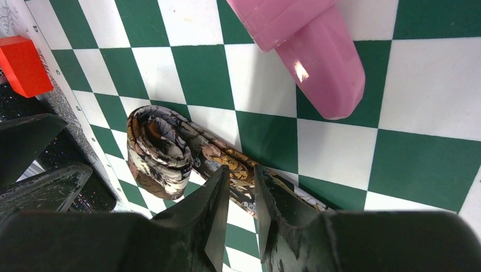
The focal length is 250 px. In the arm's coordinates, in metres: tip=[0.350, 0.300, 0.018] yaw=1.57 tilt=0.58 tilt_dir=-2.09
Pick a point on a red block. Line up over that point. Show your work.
Red block: pixel (20, 62)
Where the gripper would land: (243, 166)
Offset right in the picture ≈ -0.231 m
Offset up in the picture ≈ 0.034 m
Picture right, in the arm's axes = (cos(yaw), sin(yaw)) = (cos(1.57), sin(1.57)) = (0.001, 1.000)
Picture up, in the arm's axes = (-sin(yaw), cos(yaw)) = (-1.000, 0.001)
Move = offset right × picture right + offset up × picture up = -0.231 × (0.001, 1.000) + 0.034 × (-1.000, 0.001) = (-0.034, -0.231) m
Target = tip + move = (0.350, 0.300) + (-0.034, -0.231) = (0.316, 0.069) m
Length of the move = √((-0.034)² + (-0.231)²) = 0.233 m
Lined up before moving (within 0.02 m)? 0.233 ≥ 0.02, so no
